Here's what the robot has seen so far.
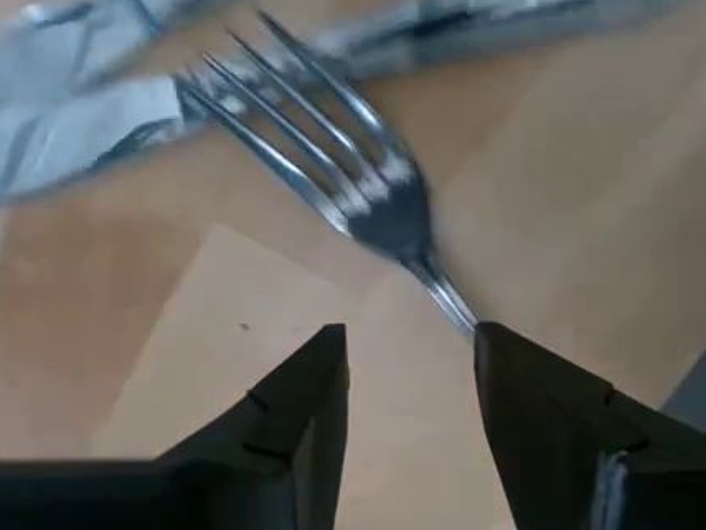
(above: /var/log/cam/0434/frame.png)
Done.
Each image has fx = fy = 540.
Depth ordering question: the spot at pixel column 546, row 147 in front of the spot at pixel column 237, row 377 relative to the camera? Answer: Yes.
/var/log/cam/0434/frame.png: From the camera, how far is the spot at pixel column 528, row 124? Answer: 13.3 centimetres.
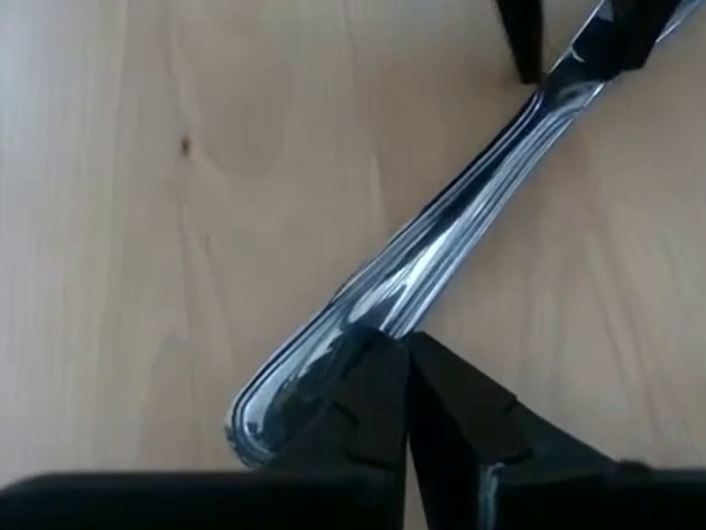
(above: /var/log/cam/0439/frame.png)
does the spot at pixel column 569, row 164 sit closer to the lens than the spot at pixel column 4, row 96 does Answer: Yes.
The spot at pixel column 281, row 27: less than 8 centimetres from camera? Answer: No.
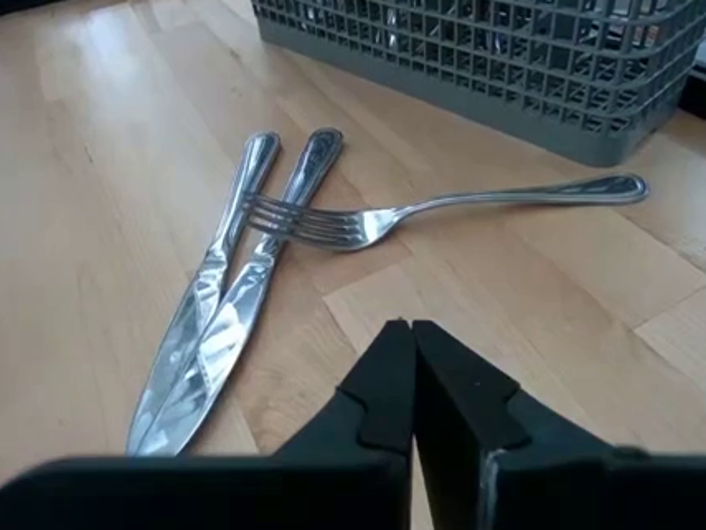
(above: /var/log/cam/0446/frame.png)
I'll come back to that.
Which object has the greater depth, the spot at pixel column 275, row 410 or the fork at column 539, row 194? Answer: The fork at column 539, row 194.
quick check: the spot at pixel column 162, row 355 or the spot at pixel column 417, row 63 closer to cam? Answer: The spot at pixel column 162, row 355.
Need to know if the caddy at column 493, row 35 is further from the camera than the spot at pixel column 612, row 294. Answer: Yes.
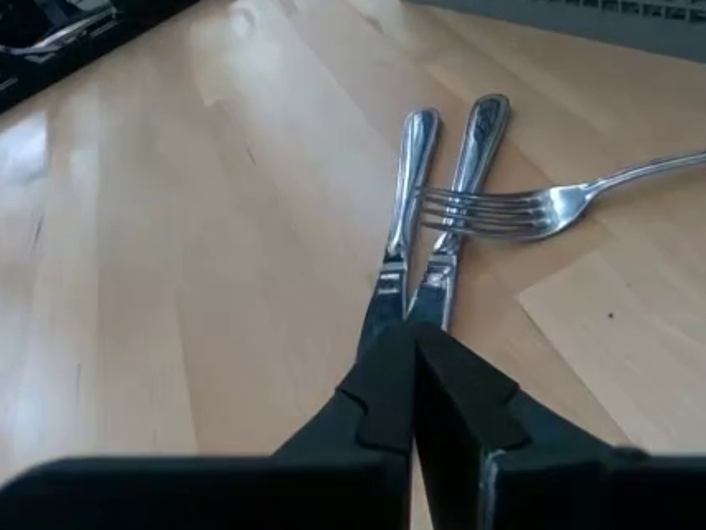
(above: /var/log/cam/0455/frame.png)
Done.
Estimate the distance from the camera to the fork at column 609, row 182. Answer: 22.0 centimetres.
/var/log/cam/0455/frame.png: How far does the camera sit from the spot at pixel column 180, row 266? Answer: 30.2 centimetres.
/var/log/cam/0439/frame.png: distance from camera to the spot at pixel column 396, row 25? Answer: 11.2 centimetres.
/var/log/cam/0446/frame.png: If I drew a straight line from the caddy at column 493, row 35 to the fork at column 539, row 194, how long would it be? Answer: 8.7 centimetres.
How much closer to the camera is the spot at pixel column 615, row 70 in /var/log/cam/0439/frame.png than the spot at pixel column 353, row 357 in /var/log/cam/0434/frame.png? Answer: 6.4 centimetres.
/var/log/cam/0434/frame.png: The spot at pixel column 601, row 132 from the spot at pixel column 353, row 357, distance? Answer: 9.5 centimetres.
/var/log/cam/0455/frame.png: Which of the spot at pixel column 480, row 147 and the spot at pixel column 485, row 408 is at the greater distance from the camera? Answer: The spot at pixel column 480, row 147.
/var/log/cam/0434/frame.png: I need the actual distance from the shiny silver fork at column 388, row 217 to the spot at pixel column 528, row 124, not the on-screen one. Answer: 4.2 centimetres.
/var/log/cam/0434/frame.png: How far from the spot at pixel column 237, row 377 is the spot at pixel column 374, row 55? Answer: 10.7 centimetres.
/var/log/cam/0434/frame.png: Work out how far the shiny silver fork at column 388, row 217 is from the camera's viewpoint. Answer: 14.3 centimetres.
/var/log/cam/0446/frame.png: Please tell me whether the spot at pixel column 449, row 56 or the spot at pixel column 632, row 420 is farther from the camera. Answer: The spot at pixel column 449, row 56.
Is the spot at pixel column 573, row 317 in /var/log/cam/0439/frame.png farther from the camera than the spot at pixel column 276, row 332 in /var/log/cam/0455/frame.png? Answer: No.
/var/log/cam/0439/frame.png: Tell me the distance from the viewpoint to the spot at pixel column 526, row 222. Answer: 9.6 centimetres.
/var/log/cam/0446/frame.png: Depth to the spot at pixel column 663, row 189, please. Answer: 26.0 centimetres.
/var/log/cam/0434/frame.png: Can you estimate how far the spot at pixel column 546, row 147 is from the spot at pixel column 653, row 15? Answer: 3.7 centimetres.
